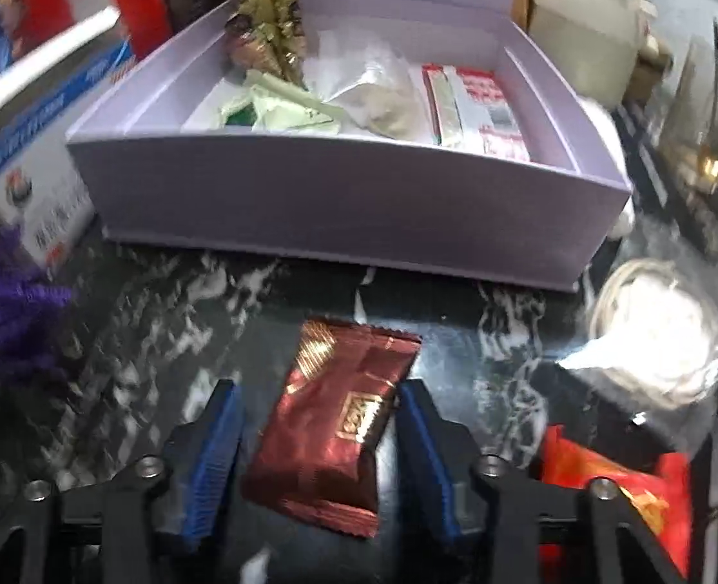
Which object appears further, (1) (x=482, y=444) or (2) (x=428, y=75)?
(2) (x=428, y=75)

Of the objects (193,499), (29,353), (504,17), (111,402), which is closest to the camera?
(193,499)

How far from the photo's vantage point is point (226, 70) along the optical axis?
254 mm

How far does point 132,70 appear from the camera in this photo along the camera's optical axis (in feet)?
0.500

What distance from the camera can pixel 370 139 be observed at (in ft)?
0.378

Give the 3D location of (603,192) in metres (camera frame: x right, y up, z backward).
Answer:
(0.087, 0.034, -0.118)

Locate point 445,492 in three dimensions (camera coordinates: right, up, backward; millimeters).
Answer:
(18, -41, -73)

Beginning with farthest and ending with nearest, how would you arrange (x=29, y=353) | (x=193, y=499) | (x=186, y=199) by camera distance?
(x=186, y=199) > (x=29, y=353) > (x=193, y=499)

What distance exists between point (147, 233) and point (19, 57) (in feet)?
0.441

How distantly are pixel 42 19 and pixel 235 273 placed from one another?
19.4cm

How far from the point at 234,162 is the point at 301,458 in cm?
9.7

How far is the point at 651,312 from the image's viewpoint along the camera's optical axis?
0.450ft

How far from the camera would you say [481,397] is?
0.131m

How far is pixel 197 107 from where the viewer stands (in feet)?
0.735

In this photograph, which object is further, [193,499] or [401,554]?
[401,554]

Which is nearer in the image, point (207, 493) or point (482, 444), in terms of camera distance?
point (207, 493)

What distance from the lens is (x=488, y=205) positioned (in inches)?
5.09

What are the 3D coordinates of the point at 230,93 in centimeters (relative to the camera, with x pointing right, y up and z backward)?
(-8.6, 13.7, -23.8)

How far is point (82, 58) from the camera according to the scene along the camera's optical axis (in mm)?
127

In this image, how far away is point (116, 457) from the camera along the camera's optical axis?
0.107m

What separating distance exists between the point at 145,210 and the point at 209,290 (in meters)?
0.045

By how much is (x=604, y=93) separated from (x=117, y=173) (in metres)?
0.330

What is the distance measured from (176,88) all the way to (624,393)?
27.3 cm
